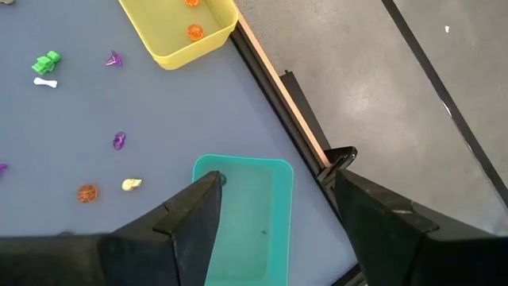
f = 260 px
Query: What is the up/down distance the TCP must travel in the tool frame to align with the yellow tray at pixel x=161, y=18?
Options: down by 9.4 centimeters | up by 9.4 centimeters
Result: up by 9.4 centimeters
Query: What is the up/down distance the TCP must travel in the tool frame to align with the teal tray at pixel x=251, y=247?
Options: down by 22.1 centimeters | up by 22.1 centimeters
Result: down by 22.1 centimeters
Query: Still short of the yellow tray at pixel x=161, y=18 after the jaws advance 80 centimeters straight ahead?
Options: Yes | No
Result: No
Query: distance left right from fingers to the yellow tray at pixel x=161, y=18?
Options: left by 14.7 centimeters | right by 14.7 centimeters
Result: left by 14.7 centimeters
Query: How much farther forward along the tool axis is the teal tray at pixel x=251, y=247 than the fingertips?
Options: 33.9 centimeters | 20.4 centimeters | 12.2 centimeters | 7.3 centimeters
Result: 20.4 centimeters
Query: For alignment with the teal tray at pixel x=251, y=247, what lateral step should the arm take?
Result: Left by 1.3 centimeters.
